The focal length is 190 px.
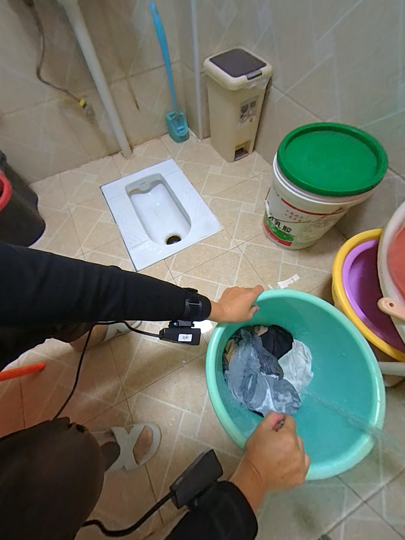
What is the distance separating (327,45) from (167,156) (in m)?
0.785

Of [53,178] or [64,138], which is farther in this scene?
[53,178]

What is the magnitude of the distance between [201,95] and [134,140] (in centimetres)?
41.8

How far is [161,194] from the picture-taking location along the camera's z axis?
1.089 metres

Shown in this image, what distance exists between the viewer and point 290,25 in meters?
0.619

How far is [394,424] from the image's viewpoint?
38.4 cm

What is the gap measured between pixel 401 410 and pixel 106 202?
1.225 m

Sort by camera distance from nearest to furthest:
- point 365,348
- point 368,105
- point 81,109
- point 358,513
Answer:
point 358,513, point 365,348, point 368,105, point 81,109

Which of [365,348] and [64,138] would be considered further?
[64,138]

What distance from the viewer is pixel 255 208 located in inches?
34.94

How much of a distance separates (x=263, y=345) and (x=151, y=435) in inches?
16.22

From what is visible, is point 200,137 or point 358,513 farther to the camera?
point 200,137

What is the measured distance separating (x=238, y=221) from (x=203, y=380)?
647mm

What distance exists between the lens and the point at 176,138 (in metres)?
1.133

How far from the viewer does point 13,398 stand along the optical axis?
24.21 inches

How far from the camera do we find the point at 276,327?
0.605 metres

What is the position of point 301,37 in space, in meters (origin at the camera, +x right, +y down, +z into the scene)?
(0.319, -0.749, 0.621)

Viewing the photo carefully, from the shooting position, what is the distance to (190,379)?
614 mm

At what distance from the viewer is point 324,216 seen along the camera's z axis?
0.562 m

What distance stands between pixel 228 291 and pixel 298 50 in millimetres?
867

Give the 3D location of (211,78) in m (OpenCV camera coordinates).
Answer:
(0.035, -0.795, 0.801)

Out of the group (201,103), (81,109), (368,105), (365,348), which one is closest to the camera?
(365,348)

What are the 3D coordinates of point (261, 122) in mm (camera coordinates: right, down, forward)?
(272, -676, 887)
